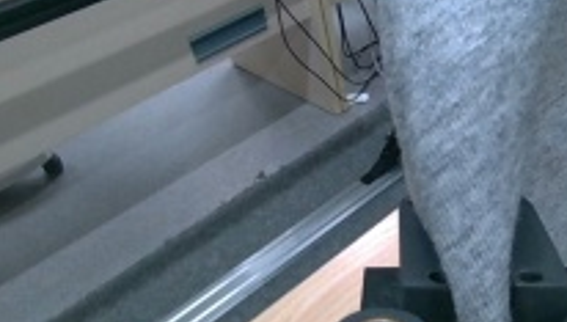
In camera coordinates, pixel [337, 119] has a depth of 1.805 m.
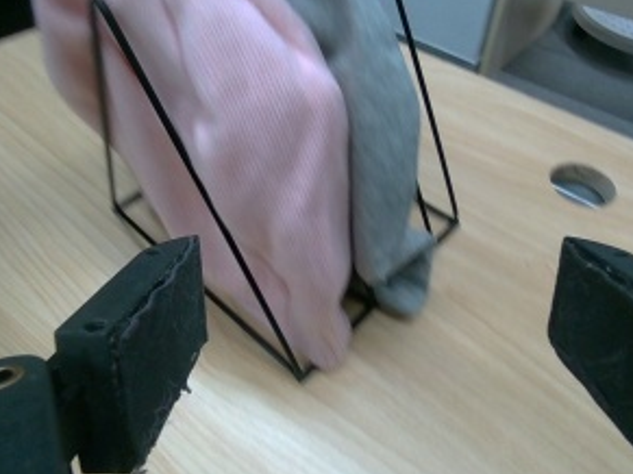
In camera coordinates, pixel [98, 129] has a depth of 0.240 m.
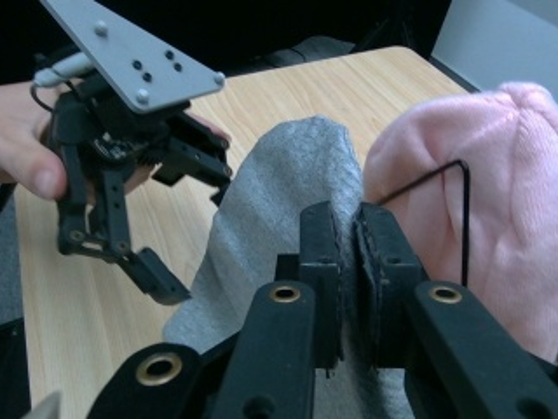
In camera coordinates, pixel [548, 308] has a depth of 0.176 m.
